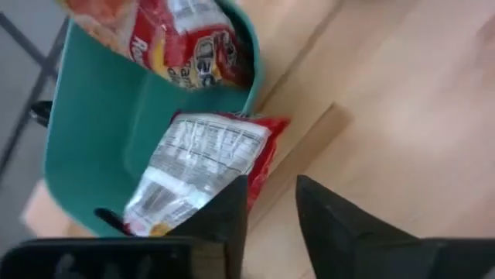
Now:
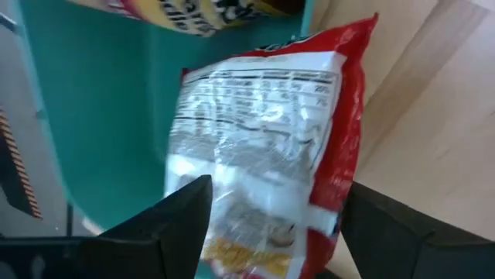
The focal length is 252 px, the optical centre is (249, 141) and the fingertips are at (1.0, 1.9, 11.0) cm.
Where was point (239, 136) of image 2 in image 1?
[201, 164]
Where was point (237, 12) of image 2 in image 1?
[211, 82]
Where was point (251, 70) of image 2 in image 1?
[220, 123]
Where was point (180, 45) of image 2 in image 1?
[168, 90]
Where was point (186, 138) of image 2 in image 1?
[166, 158]
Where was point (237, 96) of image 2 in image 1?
[208, 137]
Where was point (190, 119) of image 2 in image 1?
[174, 147]
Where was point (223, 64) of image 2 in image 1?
[205, 116]
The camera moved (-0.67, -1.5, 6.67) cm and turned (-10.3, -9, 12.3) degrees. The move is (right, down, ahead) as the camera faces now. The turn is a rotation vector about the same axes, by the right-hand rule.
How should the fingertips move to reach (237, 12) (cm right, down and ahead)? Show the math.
Same point in image 1: (211, 82)
Lens distortion: small
With the camera's turn undone = (211, 82) rotated by (10.3, 9, -12.3) degrees = (232, 39)
Parallax in y = 39 - 12 = 27 px
Pixels from centre = 39 - 141 = -102 px
Depth = (focal length · move down - pixels from centre · move ahead) / parallax = (252 · (-1.5) - (-102) · 6.67) / 27 = (-378 - (-680.34)) / 27 = 302.34 / 27 = 11.2 cm
Right of the camera = (x - centre x) · depth / focal length = (237 - 249) · 11.2 / 252 = -0.5 cm
Down from the camera = (y - centre y) · depth / focal length = (12 - 141) · 11.2 / 252 = -5.7 cm
From the fingertips = (right, down, depth) - fingertips = (-0.5, -5.7, 11.2) - (1.0, 1.9, 11.0) = (-1.5, -7.6, 0.2) cm
Between the fingers? no
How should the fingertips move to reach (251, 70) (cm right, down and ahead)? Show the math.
Same point in image 1: (220, 123)
Lens distortion: too large to triangulate
Estimated depth ≈ 10.3 cm
Right of the camera = (x - centre x) · depth / focal length = (251 - 249) · 10.3 / 252 = 0.1 cm
Down from the camera = (y - centre y) · depth / focal length = (70 - 141) · 10.3 / 252 = -2.9 cm
From the fingertips = (right, down, depth) - fingertips = (0.1, -2.9, 10.3) - (1.0, 1.9, 11.0) = (-0.9, -4.8, -0.7) cm
Between the fingers? no
